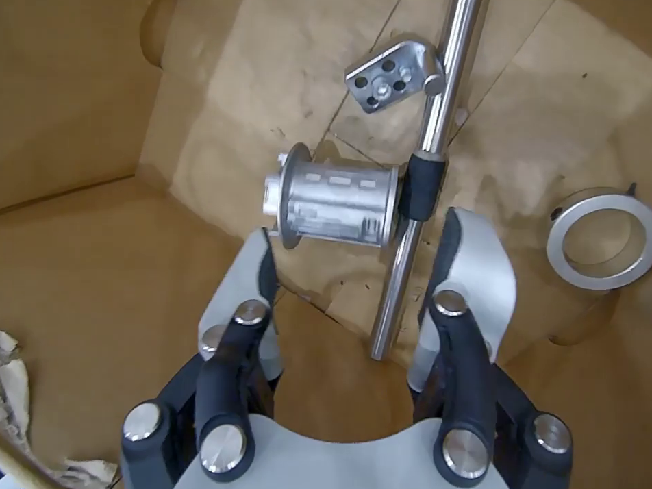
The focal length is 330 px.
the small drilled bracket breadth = 0.026 m
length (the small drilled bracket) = 0.045 m
